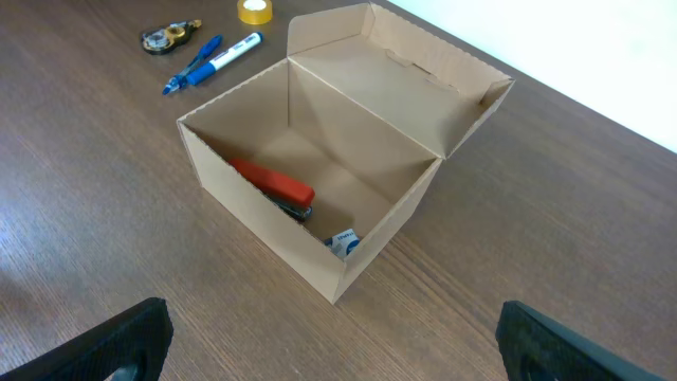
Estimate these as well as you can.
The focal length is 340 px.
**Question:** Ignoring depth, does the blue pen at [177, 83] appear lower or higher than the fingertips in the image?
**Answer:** Higher.

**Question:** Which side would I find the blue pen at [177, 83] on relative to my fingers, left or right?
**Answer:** Left.

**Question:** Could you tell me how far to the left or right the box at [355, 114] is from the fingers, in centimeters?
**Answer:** 1.9 centimeters right.

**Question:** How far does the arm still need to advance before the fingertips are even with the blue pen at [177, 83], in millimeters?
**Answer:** About 396 millimeters.

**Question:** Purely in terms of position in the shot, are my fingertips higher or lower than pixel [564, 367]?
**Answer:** Higher.

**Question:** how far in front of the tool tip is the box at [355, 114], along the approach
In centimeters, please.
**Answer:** About 27.2 centimeters.

